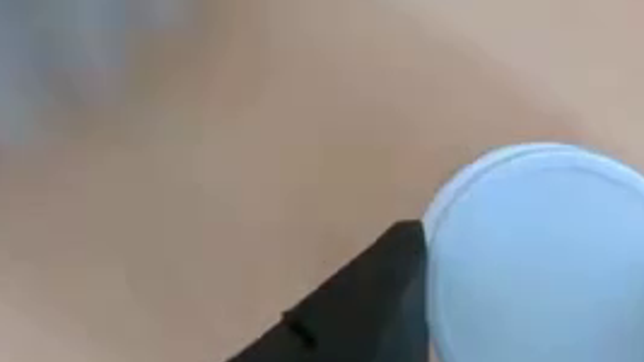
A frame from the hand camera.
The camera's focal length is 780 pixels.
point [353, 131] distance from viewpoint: 17 cm.
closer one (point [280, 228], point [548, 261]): Point [548, 261].
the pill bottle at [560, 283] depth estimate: 9 cm.
